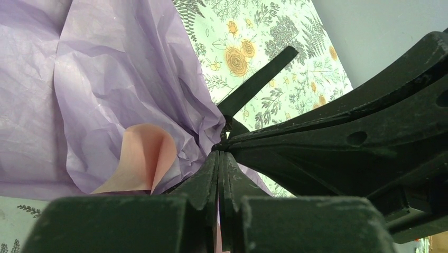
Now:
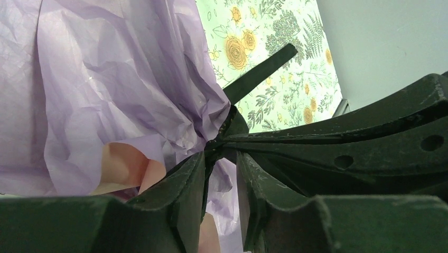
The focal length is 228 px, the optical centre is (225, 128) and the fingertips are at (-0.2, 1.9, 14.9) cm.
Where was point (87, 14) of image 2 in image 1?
[94, 53]
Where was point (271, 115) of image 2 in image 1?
[279, 115]
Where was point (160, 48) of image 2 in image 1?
[159, 74]
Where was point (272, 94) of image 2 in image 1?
[278, 95]
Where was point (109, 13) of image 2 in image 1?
[112, 50]
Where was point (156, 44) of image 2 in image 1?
[154, 70]
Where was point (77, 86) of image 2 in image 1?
[89, 112]
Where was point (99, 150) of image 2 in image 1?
[112, 162]
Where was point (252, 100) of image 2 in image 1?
[258, 103]
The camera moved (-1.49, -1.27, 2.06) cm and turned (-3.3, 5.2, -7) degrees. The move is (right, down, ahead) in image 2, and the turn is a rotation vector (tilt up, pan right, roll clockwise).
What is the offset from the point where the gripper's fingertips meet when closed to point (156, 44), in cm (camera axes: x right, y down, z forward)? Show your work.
Match in image 1: (154, 70)
Lens distortion: too large to triangulate
Depth ≈ 16.1 cm
Right of the camera ≈ -4.9 cm
Down from the camera ≈ -6.1 cm
Offset = (right, down, depth) − fingertips = (-4.9, -6.1, 16.1) − (-0.2, 1.9, 14.9) = (-4.7, -8.0, 1.2) cm
Between the fingers? no
